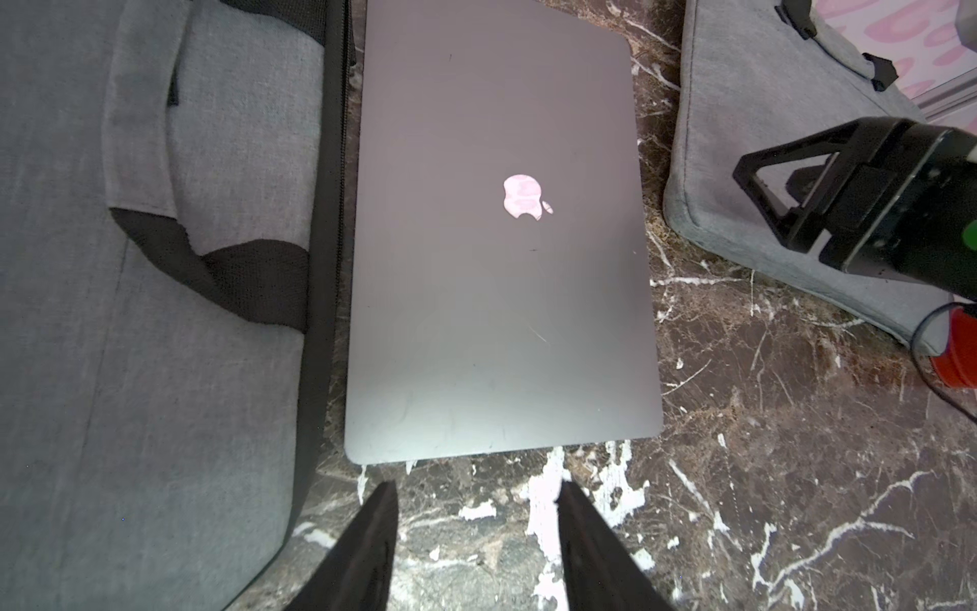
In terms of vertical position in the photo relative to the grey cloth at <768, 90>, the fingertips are further down.
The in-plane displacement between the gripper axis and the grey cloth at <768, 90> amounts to 10 inches right and 4 inches up.
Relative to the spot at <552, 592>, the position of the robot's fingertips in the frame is higher.
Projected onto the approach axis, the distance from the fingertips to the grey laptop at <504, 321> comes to 5 inches.
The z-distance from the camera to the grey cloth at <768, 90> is 12 inches.
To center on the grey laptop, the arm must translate right.
